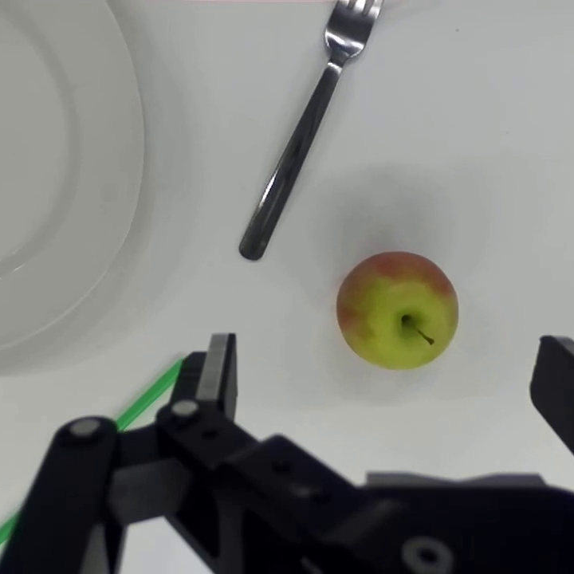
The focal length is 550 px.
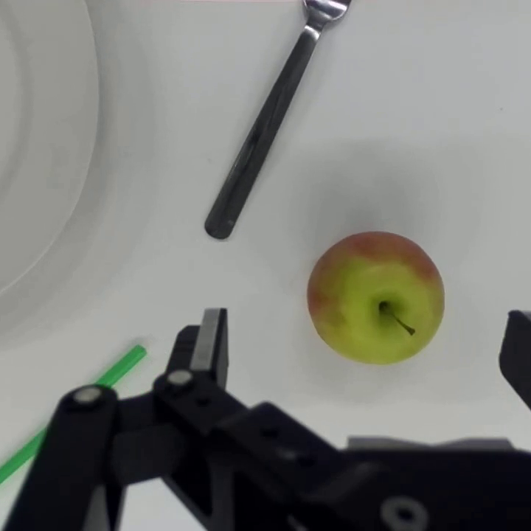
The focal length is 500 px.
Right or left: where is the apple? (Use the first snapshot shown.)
right
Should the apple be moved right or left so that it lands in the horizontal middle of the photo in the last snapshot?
left
